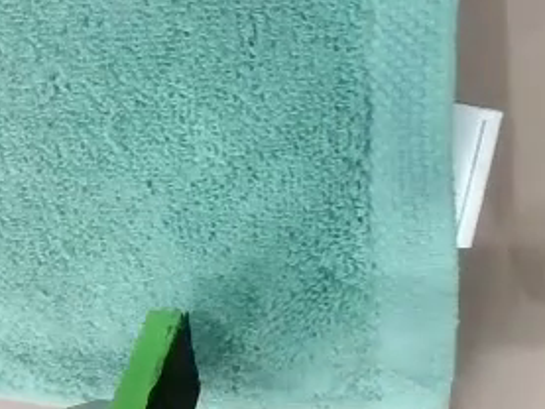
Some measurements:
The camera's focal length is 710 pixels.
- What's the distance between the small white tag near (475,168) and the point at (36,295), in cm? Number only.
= 11.0
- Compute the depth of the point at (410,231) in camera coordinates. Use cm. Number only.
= 14.5
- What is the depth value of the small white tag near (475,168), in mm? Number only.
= 142
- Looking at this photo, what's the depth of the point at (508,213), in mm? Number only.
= 144
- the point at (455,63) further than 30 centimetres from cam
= No.
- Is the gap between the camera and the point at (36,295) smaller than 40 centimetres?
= Yes.
